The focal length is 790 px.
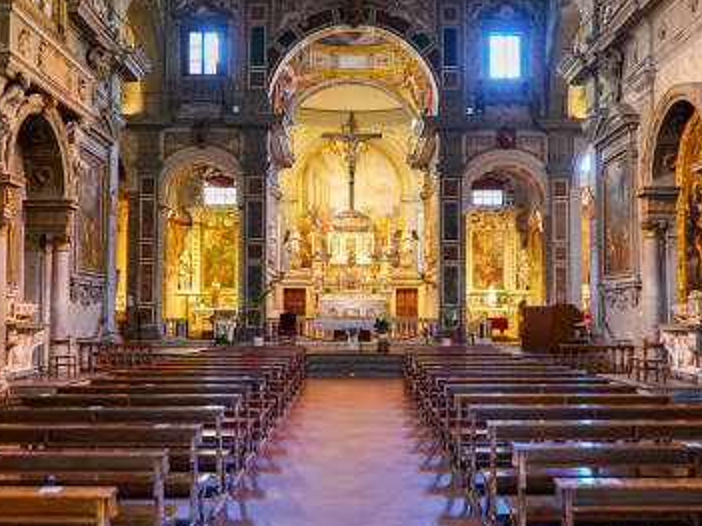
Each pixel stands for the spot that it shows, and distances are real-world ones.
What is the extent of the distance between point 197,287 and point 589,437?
22896 mm

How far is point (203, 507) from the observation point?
5.35 metres

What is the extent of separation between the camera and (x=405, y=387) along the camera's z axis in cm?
1504

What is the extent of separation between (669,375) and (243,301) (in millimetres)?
12780

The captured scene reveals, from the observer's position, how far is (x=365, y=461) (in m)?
7.80

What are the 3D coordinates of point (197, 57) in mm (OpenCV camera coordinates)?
(-4666, -6235, 24102)

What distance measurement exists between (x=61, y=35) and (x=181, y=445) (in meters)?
12.2

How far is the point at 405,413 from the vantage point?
11.5 metres

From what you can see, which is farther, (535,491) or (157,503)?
(535,491)

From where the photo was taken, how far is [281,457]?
8112 mm

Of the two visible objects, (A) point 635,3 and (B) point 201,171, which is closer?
(A) point 635,3

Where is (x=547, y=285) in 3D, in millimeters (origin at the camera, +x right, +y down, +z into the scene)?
(5861, 664, 23598)

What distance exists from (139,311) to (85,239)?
244 inches

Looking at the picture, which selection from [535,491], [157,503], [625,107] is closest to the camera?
[157,503]

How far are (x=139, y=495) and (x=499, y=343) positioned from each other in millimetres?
20997

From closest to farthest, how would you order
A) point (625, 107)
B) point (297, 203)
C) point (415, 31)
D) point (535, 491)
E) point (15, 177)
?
point (535, 491), point (15, 177), point (625, 107), point (415, 31), point (297, 203)

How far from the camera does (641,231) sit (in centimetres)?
1548

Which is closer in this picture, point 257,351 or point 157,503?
point 157,503

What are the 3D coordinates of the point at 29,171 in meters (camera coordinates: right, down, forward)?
(-5.92, -1.69, 14.63)

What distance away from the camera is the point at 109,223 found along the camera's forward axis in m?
18.6

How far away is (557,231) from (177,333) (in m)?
12.0

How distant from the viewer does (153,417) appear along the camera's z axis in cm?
617

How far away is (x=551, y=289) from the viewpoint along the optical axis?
76.9ft
